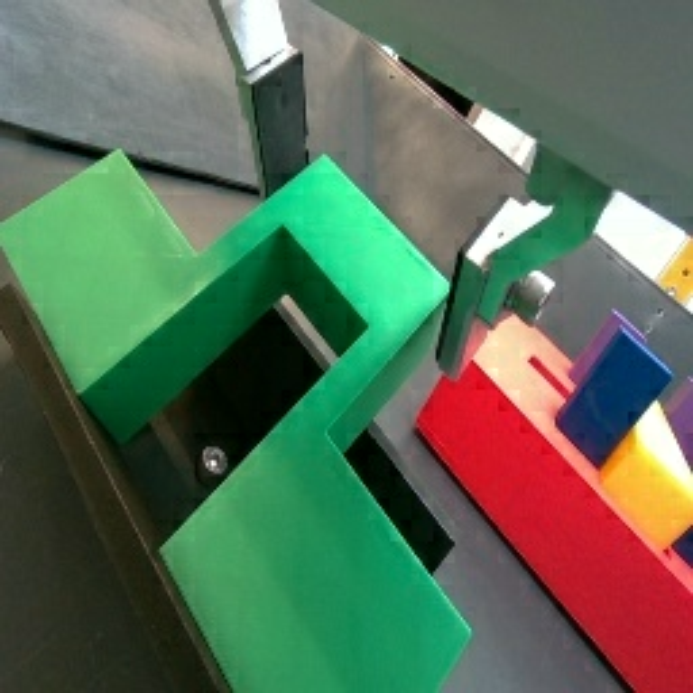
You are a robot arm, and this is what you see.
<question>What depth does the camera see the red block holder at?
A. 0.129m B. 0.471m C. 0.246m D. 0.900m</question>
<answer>C.</answer>
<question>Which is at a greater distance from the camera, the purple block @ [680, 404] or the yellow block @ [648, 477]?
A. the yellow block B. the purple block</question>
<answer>B.</answer>
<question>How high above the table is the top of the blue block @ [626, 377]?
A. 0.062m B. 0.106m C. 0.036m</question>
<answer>B.</answer>
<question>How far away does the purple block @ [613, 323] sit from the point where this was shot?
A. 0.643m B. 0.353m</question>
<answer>B.</answer>
